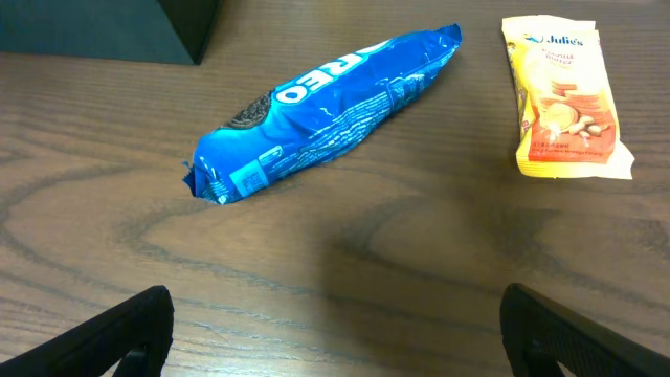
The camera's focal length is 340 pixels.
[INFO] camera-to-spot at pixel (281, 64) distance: 10.0 inches
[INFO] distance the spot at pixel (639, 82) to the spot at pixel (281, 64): 9.9 inches
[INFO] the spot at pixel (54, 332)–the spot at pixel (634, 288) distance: 12.6 inches
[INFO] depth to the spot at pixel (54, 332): 7.5 inches
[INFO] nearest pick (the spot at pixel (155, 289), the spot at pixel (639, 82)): the spot at pixel (155, 289)
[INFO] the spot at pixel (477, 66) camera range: 9.6 inches
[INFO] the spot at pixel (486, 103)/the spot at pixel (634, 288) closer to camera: the spot at pixel (634, 288)
